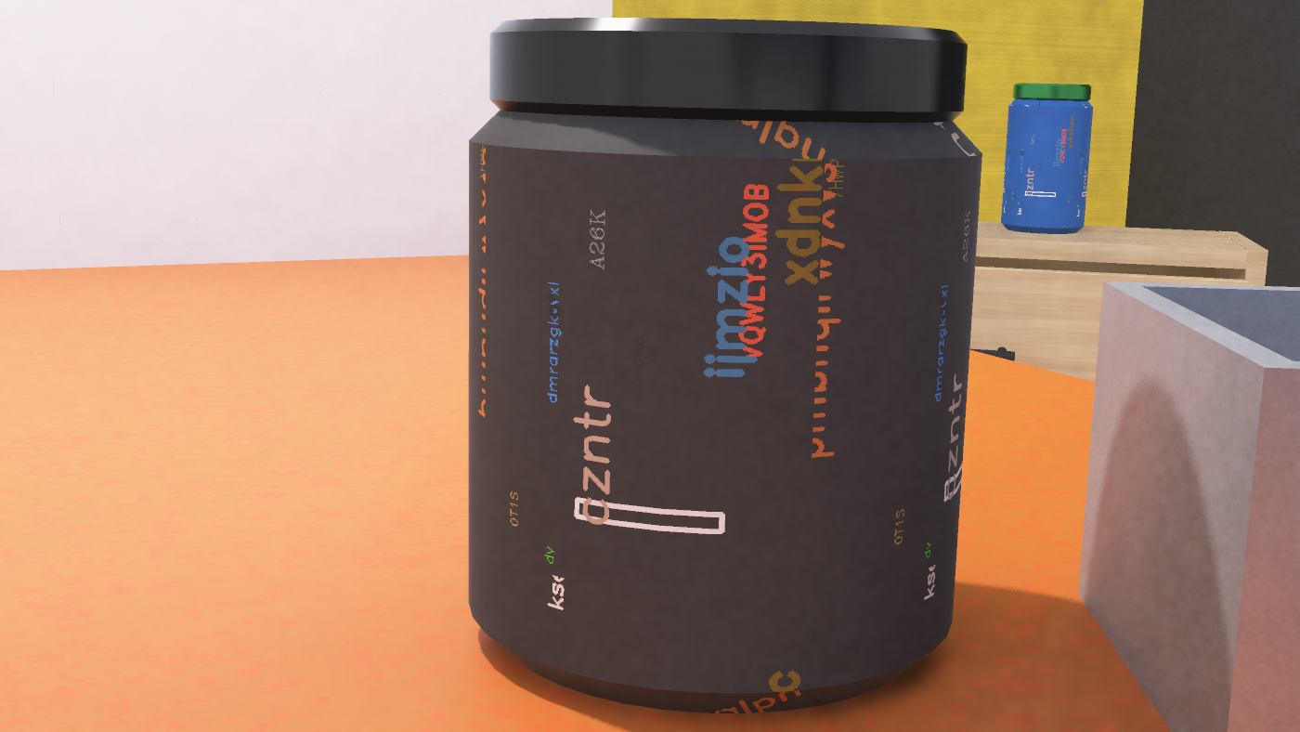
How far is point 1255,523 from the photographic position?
207 millimetres

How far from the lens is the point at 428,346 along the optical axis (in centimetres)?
56.5

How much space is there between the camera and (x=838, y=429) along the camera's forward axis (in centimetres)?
23.1

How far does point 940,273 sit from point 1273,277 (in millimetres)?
2398

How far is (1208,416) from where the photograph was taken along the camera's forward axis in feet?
0.742

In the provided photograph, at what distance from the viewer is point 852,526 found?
0.235 m

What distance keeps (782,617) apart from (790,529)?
14 mm

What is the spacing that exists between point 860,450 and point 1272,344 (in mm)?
103

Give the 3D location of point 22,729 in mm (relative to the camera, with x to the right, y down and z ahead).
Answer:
(-96, 56, 230)

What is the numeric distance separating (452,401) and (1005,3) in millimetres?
1489

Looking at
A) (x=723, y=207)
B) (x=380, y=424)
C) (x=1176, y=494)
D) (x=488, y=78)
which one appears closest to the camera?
(x=723, y=207)

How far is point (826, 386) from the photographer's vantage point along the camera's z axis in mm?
229

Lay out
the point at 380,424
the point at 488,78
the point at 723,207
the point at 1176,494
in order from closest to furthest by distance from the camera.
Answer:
1. the point at 723,207
2. the point at 1176,494
3. the point at 380,424
4. the point at 488,78

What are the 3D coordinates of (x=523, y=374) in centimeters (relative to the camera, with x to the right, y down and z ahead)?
(-2.0, 0.1, 24.0)

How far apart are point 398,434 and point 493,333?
0.612ft

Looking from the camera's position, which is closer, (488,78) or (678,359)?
(678,359)

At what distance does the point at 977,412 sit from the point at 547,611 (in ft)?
0.850

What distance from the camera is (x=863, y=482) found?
9.23 inches

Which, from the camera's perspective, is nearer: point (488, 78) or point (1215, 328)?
point (1215, 328)

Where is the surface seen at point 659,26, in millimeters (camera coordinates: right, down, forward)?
(1, -50, 222)

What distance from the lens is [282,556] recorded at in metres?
0.315

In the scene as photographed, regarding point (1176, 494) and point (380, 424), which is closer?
point (1176, 494)

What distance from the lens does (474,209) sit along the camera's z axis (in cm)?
25.2
